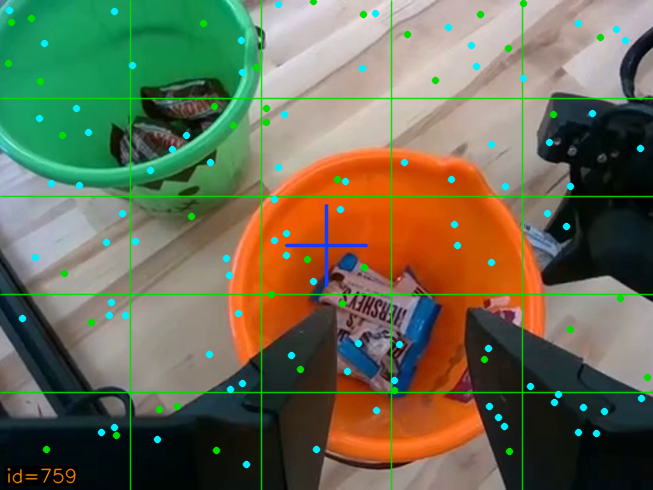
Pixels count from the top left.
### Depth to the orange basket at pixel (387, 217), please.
Around 30.5 centimetres.

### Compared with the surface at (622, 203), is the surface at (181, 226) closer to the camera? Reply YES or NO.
NO.

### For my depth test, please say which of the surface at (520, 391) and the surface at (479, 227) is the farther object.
The surface at (479, 227).

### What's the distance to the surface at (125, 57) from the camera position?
Around 35.6 centimetres.

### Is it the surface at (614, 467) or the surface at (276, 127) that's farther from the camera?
The surface at (276, 127).

